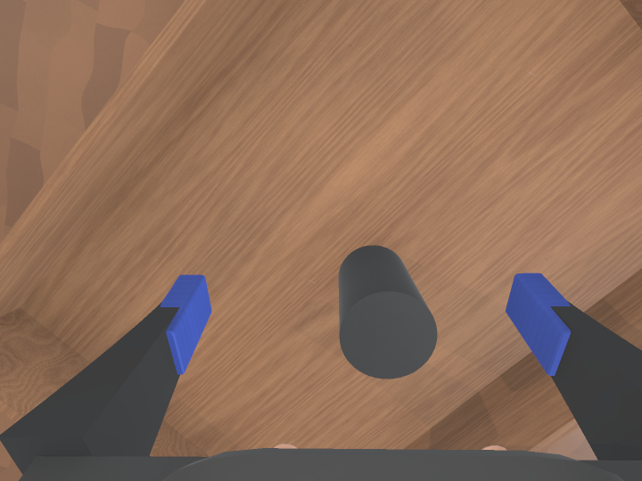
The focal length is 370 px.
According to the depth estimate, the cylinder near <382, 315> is 10.7 centimetres from the camera.
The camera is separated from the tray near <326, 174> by 14.6 centimetres.
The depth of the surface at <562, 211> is 14.6 centimetres.
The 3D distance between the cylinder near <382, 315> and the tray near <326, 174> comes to 6.4 centimetres.
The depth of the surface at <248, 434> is 17.9 centimetres.
